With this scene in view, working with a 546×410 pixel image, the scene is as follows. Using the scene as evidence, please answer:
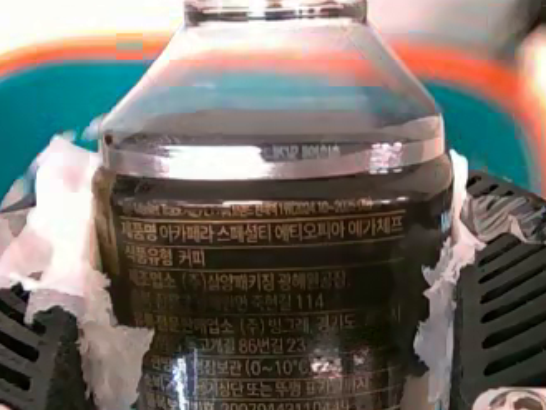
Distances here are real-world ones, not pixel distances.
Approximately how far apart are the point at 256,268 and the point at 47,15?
1.461 ft

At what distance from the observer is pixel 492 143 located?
0.959 ft

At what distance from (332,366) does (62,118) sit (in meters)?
0.281

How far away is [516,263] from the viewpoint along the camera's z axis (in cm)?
9.7

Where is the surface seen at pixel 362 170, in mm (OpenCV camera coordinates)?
(12, -5, 89)

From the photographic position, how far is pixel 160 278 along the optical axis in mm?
93

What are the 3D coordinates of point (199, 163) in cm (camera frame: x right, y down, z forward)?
(-1.0, -0.6, 9.0)

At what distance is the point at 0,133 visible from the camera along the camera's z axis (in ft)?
1.037

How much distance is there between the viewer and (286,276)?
0.292 feet

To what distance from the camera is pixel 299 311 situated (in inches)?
3.55

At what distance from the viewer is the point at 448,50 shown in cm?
44.3

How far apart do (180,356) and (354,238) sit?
3.1 cm

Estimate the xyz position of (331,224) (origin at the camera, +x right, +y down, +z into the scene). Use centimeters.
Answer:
(0.8, 0.3, 8.7)

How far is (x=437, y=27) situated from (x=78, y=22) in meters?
0.259

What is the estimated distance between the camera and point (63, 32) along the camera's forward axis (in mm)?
493

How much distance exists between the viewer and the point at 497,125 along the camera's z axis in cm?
28.4
